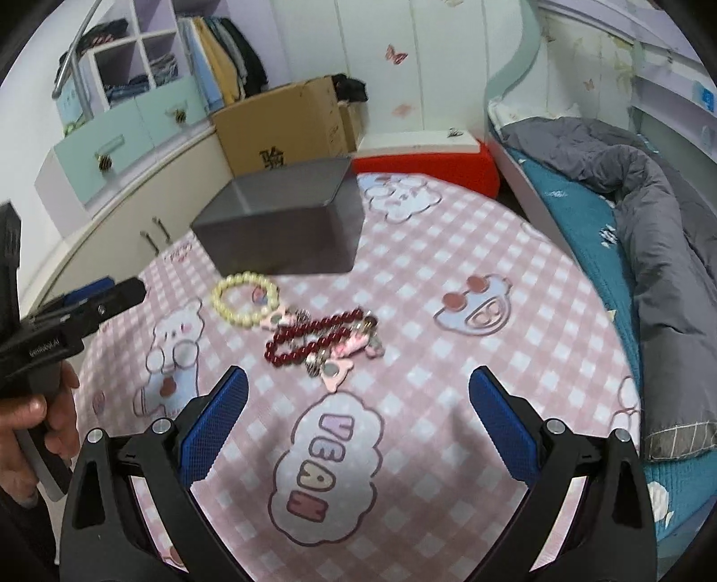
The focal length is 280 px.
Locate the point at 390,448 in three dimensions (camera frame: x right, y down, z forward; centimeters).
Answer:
(1.8, 8.6, 13.4)

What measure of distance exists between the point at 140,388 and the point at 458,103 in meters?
1.76

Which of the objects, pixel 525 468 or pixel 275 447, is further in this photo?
pixel 275 447

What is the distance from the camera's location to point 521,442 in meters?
0.06

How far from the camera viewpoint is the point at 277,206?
194mm

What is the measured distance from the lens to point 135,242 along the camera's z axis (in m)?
0.62

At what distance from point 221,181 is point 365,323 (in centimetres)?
111.0

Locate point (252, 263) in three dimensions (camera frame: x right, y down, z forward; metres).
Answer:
(-0.096, -0.026, 0.239)

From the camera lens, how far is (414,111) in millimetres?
1340

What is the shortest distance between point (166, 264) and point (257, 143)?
833 millimetres

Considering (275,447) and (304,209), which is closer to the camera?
(275,447)

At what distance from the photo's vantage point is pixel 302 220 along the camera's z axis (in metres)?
0.20

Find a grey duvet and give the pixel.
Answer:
(650,215)

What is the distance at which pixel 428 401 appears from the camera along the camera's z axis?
0.15 meters

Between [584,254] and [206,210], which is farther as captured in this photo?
[584,254]

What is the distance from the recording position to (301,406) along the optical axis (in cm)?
16.0

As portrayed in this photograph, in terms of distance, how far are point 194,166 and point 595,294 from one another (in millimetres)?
1159

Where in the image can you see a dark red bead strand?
(314, 338)

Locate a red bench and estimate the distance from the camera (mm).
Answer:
[430, 166], 1244 mm

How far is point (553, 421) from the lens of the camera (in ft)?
0.21
